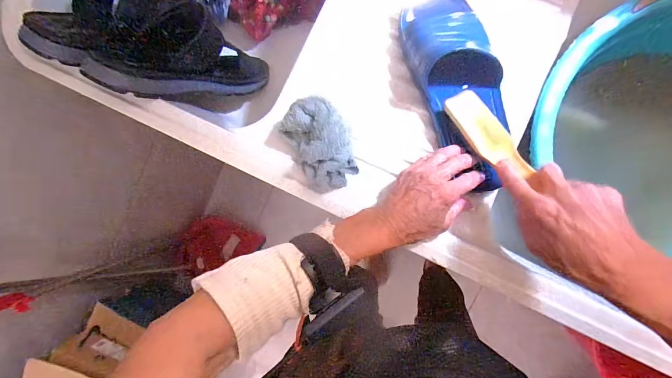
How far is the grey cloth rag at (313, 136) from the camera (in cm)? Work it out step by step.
Opposite edges: (297, 99), (346, 186)
True span ≈ 11.7 cm
Span in pixels = √((346 − 297)² + (186 − 99)²) = 100 px
Focal length ≈ 340 px
Depth = focal length × true span / span in pixels = 340 × 11.7 / 100 = 39.8 cm
